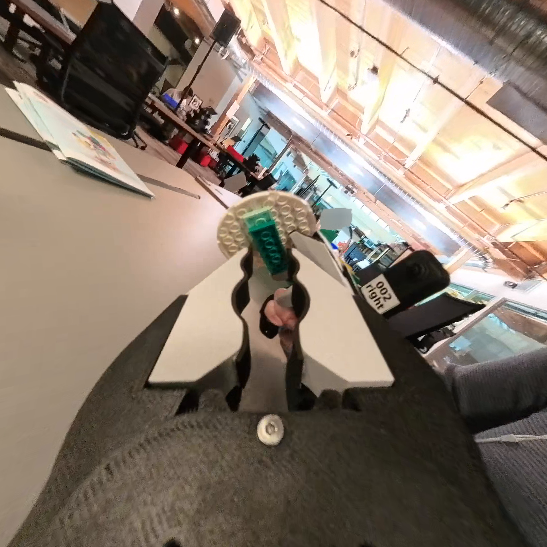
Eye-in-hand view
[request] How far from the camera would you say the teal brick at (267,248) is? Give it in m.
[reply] 0.146 metres.
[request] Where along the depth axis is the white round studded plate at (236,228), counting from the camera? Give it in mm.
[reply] 138 millimetres.
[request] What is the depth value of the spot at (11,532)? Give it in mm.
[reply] 80 millimetres.
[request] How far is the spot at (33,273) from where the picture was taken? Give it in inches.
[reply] 6.1 inches.
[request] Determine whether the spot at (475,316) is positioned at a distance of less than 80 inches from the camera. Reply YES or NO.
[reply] NO.
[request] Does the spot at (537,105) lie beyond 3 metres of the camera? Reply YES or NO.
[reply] NO.
